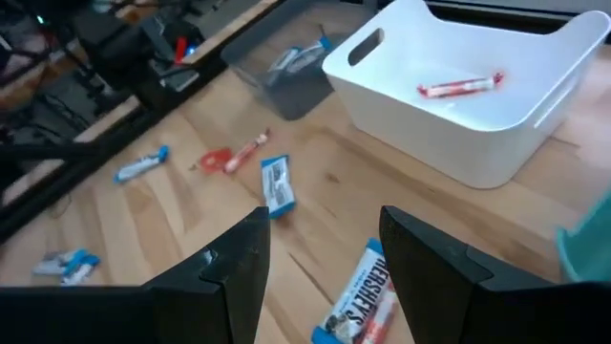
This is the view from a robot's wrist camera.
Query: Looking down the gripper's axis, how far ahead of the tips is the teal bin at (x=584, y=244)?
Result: Still 6cm.
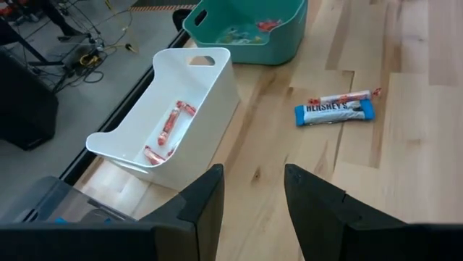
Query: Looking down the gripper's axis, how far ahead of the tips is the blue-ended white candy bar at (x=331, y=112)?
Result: Still 19cm.
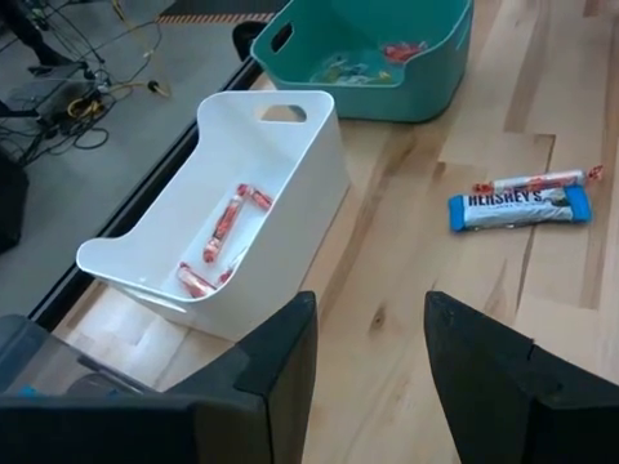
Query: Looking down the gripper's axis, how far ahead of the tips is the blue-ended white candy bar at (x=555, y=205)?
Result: Still 18cm.
